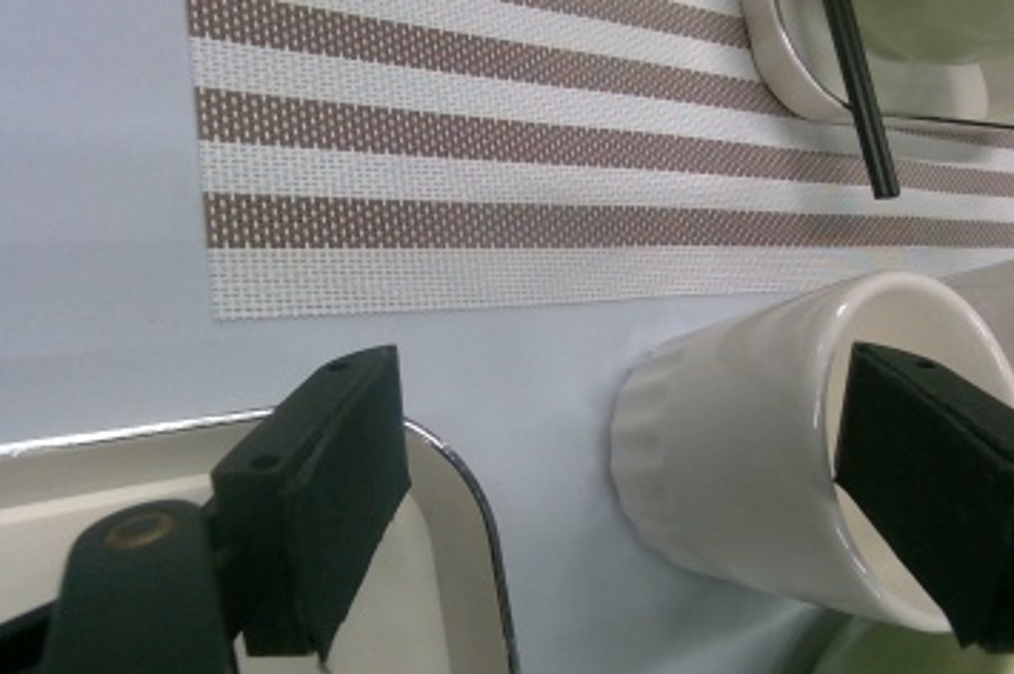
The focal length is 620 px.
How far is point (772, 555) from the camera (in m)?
0.110
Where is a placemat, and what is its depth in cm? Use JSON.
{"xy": [475, 152], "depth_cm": 15.3}
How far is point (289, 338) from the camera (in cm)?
12.7
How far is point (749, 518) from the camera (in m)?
0.111
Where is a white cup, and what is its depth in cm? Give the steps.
Location: (729, 404)
Edges: (761, 587), (856, 282)
Size in pixels = sqrt((856 - 761)**2 + (587 - 282)**2) = 319 px
Physical size ~ 6.1 cm
Depth = focal length * physical size / size in pixels = 620 * 6.1 / 319 = 11.9 cm
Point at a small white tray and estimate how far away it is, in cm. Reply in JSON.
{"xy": [935, 95], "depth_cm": 24.7}
